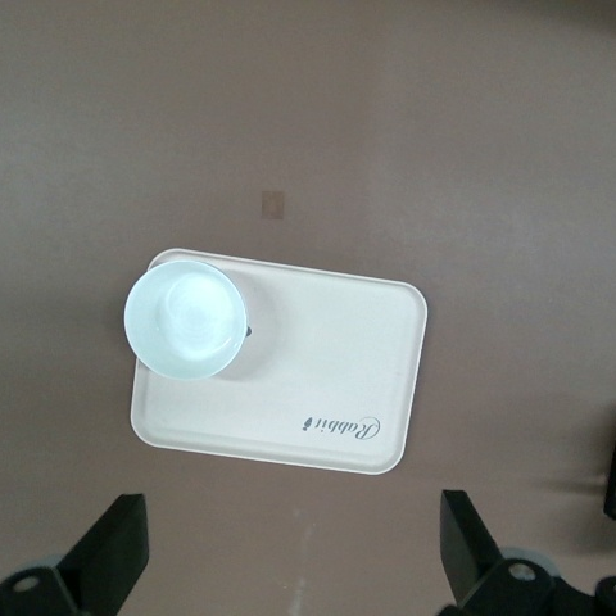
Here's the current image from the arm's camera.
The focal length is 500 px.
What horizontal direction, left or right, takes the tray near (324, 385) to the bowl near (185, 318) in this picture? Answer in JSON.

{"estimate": "left"}

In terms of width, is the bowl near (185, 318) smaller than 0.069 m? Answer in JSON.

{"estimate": false}

